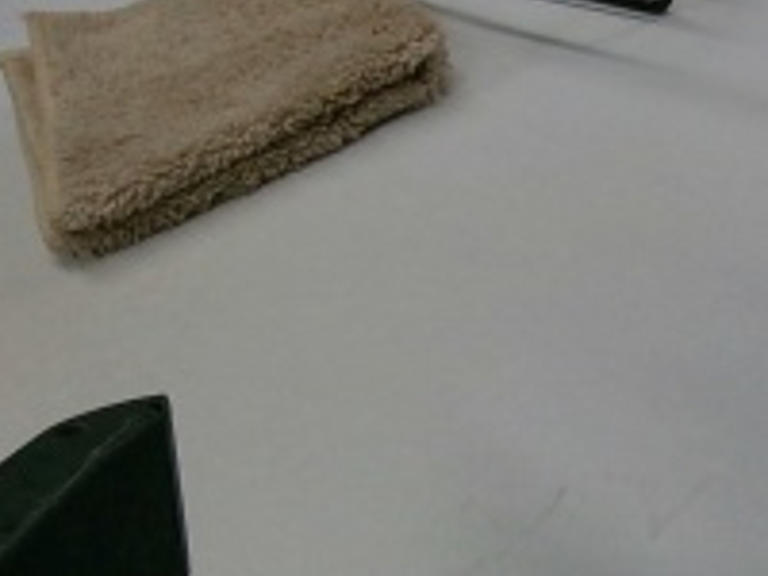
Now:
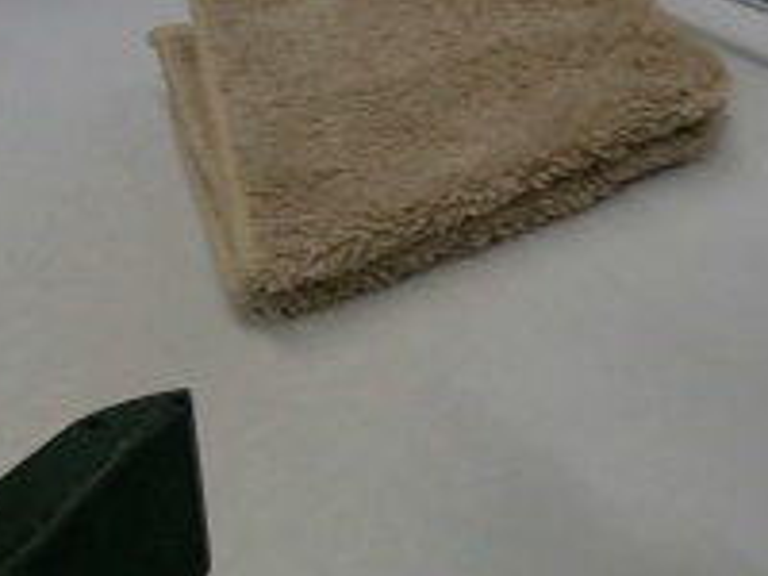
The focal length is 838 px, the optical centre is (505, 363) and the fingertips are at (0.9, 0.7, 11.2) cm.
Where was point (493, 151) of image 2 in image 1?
[252, 106]
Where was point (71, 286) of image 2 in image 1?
out of view
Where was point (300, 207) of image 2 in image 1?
[98, 165]
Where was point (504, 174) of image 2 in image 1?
[258, 120]
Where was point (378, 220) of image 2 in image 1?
[156, 165]
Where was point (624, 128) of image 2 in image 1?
[353, 76]
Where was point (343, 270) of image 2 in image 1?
[134, 209]
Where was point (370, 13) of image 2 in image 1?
[176, 22]
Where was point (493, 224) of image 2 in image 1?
[259, 165]
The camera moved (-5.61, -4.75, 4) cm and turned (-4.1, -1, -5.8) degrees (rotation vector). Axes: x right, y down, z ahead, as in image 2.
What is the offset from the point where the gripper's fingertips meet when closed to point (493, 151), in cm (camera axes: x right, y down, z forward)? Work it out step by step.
Match in image 1: (252, 106)
Lens distortion: small
Corrected for the turn = (252, 106) rotated by (4.1, 1, 5.8) degrees = (292, 16)
Parallax in x = 292 - 493 = -201 px
Pixels from centre = 292 - 505 = -213 px
Depth = (focal length · move right - pixels from centre · move ahead) / parallax = (838 · (-5.61) - (-213) · 4) / (-201) = (-4701.18 - (-852)) / (-201) = -3849.18 / (-201) = 19.2 cm
Right of the camera = (x - centre x) · depth / focal length = (493 - 505) · 19.2 / 838 = -0.3 cm
Down from the camera = (y - centre y) · depth / focal length = (151 - 363) · 19.2 / 838 = -4.9 cm
Offset = (right, down, depth) - fingertips = (-0.3, -4.9, 19.2) - (0.9, 0.7, 11.2) = (-1.2, -5.6, 8.0) cm
If I closed now, would that point be between the fingertips? no
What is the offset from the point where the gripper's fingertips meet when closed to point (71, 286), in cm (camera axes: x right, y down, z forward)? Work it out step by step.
Match in image 1: out of view, so can't triangulate
Depth ≈ 21.4 cm
Right of the camera = (x - centre x) · depth / focal length = (71 - 505) · 21.4 / 838 = -11.1 cm
Down from the camera = (y - centre y) · depth / focal length = (286 - 363) · 21.4 / 838 = -2.0 cm
Offset = (right, down, depth) - fingertips = (-11.1, -2.0, 21.4) - (0.9, 0.7, 11.2) = (-12.0, -2.7, 10.2) cm
If I closed now, would that point be between the fingertips? no
